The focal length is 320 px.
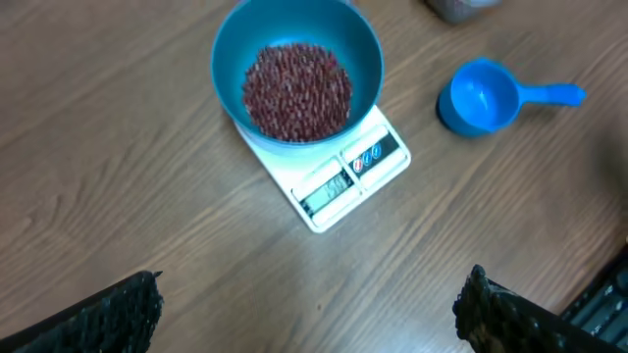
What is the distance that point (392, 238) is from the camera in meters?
0.388

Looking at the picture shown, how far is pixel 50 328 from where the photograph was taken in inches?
2.41

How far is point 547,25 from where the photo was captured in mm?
455

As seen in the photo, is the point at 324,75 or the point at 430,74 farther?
the point at 430,74

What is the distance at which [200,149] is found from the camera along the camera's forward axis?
1.276 ft

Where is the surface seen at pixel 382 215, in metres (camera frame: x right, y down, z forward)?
(0.082, 0.046, 0.392)

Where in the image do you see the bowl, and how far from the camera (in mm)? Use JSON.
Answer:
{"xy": [228, 49], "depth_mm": 324}

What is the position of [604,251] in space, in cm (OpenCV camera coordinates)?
(37.2, 9.5, 40.5)

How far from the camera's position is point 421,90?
424mm

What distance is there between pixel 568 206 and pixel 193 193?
1.567 feet

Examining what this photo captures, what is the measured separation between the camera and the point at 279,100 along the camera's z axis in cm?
34.6

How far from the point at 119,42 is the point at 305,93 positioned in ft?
0.852

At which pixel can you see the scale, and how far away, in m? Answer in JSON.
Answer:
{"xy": [342, 181], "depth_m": 0.378}

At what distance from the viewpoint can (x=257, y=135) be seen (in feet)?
0.960

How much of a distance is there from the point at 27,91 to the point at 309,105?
0.348 meters

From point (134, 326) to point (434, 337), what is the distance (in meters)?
0.375

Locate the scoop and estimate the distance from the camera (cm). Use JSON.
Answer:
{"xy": [480, 96], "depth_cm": 41.9}

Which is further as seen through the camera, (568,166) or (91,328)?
(568,166)

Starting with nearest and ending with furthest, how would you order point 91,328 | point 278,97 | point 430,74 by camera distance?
point 91,328, point 278,97, point 430,74

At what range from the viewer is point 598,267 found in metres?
0.401
